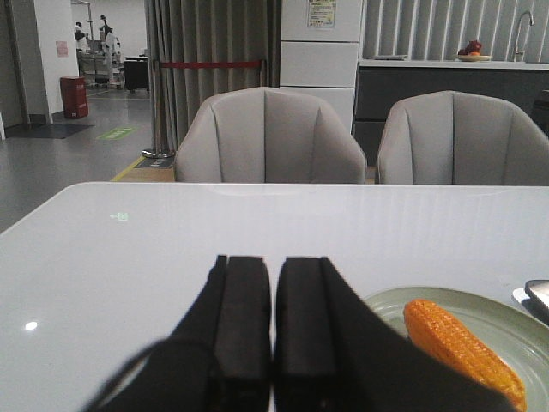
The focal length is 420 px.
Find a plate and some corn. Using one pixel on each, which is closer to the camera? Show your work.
Plate: pixel (519, 338), depth ≈ 39.7 cm
Corn: pixel (435, 330), depth ≈ 36.1 cm
Depths: 36.1 < 39.7
Answer: corn
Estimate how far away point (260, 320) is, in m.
0.086
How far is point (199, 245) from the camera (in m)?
0.618
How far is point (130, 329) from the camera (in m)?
0.430
